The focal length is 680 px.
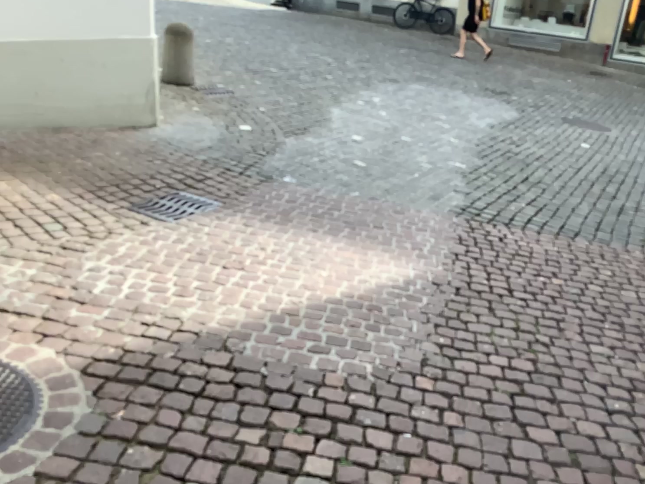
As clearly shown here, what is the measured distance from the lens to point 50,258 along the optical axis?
3.37 meters

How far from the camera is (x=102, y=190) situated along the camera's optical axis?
448cm

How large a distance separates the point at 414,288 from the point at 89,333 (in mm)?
1711

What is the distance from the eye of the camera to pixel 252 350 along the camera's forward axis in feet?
9.15

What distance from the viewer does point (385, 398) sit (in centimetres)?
257

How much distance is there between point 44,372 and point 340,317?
4.34ft

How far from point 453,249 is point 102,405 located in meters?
2.65

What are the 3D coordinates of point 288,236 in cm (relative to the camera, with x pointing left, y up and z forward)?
(21, 3, 415)

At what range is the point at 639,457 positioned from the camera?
2399mm

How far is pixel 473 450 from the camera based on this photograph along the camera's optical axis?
2322 millimetres

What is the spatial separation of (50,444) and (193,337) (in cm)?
83

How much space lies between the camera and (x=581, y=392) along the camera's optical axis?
2.80m

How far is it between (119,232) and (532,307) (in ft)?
7.55

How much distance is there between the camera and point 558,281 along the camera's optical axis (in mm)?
4032

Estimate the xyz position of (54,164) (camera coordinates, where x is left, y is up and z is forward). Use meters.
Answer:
(1.91, 0.55, 4.90)

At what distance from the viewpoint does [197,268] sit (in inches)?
138

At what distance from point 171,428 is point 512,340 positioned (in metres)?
1.71

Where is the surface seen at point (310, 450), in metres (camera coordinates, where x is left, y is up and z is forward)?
(0.04, -0.68, 2.21)
